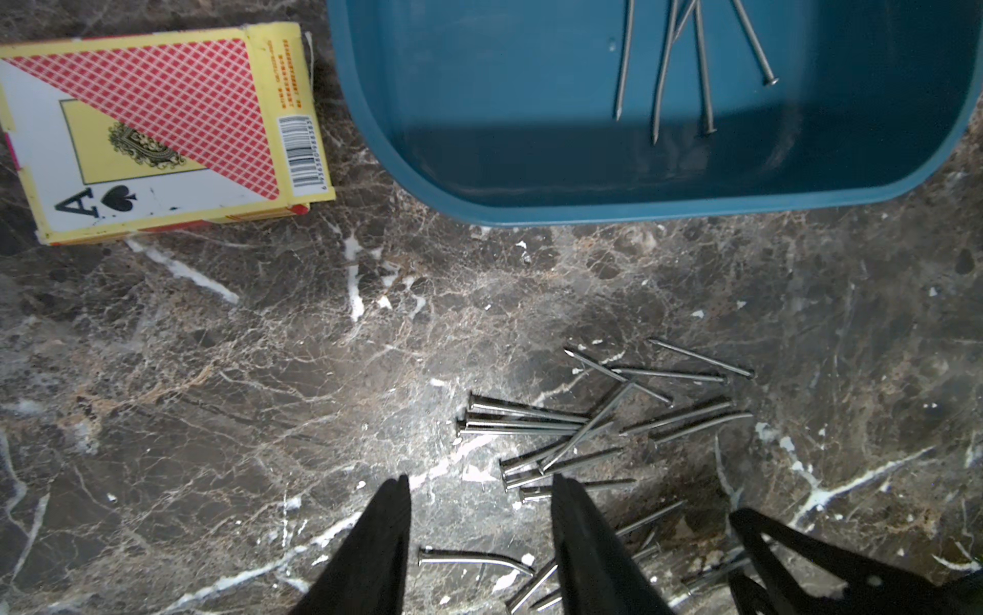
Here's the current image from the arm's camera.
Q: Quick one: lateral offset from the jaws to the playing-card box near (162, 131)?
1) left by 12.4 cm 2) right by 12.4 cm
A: 1)
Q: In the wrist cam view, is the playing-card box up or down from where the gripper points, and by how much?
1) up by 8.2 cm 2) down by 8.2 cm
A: 1)
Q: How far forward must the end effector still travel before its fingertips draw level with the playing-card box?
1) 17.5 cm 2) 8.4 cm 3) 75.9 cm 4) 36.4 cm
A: 2)
